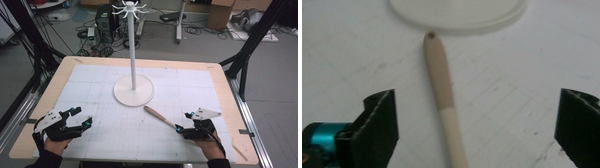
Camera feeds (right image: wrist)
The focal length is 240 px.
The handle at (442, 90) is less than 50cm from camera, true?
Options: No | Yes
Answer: Yes
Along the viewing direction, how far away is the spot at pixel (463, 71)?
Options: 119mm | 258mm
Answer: 258mm
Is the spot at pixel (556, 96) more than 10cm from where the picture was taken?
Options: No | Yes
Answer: Yes
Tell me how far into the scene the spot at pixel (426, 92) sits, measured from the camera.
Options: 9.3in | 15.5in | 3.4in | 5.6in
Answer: 9.3in
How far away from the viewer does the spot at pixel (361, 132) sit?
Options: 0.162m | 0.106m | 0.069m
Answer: 0.069m
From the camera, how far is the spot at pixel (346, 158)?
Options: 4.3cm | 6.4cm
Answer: 6.4cm
